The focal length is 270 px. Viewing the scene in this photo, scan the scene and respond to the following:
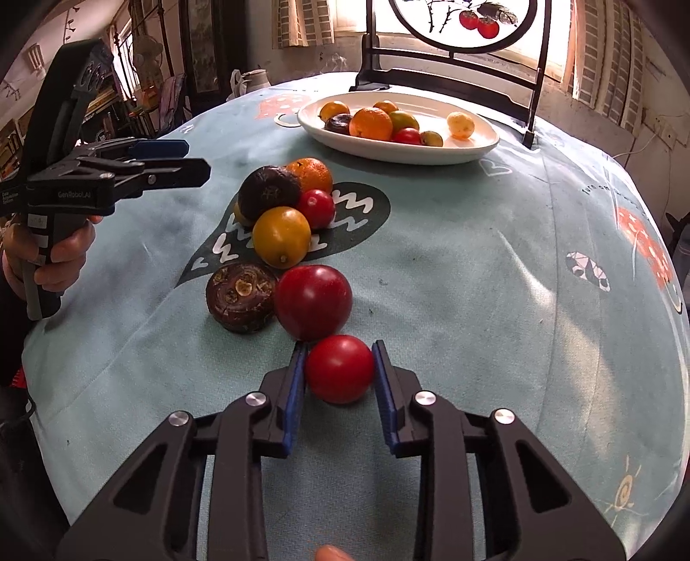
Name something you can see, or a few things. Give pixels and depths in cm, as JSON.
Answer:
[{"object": "small red tomato", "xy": [340, 369], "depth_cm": 10.1}, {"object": "orange", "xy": [312, 173], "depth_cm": 18.9}, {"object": "bigger red fruit", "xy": [313, 302], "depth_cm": 11.5}, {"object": "dark purple fruit", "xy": [268, 192], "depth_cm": 15.3}, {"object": "brown wrinkled fruit", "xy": [240, 298], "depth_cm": 13.5}, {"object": "yellow-orange fruit", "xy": [281, 236], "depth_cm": 14.8}]

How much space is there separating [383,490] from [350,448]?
0.084 ft

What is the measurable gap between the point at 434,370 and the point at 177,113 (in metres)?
2.15

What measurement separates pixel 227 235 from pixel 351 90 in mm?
429

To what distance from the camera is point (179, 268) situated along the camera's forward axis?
0.574ft

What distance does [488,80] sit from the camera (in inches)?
27.11

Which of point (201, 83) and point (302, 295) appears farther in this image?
point (201, 83)

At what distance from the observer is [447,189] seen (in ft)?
0.72

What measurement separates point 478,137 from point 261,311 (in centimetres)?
33.3

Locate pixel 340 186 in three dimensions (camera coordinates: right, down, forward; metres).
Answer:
(-0.001, -0.083, 0.222)

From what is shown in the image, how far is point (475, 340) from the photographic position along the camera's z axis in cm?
12.9

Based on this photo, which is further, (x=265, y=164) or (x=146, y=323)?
(x=265, y=164)

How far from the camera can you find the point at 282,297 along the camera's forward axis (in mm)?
119

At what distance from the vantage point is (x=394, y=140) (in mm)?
240

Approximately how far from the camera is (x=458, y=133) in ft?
0.90

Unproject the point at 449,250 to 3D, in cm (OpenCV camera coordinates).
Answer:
(7.3, -2.1, 17.0)

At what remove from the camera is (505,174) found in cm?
24.1

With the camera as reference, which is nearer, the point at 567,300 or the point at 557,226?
the point at 567,300
